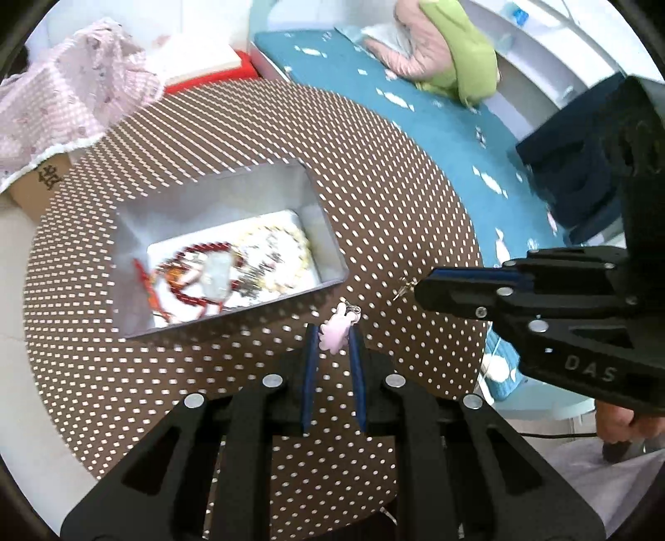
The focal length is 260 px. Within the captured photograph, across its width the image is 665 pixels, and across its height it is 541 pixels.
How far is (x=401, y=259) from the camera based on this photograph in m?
0.24

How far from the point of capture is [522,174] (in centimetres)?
90.7

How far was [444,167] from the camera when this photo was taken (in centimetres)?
73.9

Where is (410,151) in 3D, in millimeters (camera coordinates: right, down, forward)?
(102, -155, 302)

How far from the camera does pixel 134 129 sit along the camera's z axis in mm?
231

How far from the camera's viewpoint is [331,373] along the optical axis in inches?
7.32

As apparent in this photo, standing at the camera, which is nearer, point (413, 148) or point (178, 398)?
point (178, 398)

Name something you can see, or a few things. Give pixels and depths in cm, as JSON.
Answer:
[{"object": "soft-looking matt pink charm", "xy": [333, 333], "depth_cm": 13.2}, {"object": "jewelry box", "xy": [291, 183], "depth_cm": 18.9}, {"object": "round counter", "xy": [399, 175], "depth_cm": 28.3}]

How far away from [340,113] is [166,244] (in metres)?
0.27

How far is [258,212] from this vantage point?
8.35 inches

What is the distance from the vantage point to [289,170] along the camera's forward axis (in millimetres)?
174

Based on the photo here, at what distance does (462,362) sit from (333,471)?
0.506 ft

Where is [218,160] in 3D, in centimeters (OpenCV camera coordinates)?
(-12.2, -11.7, 23.6)

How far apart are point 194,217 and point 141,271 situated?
0.202ft

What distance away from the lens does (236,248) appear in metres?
0.19

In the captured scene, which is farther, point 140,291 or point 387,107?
point 387,107

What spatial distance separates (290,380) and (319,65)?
3.982ft

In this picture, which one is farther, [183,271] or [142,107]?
[142,107]
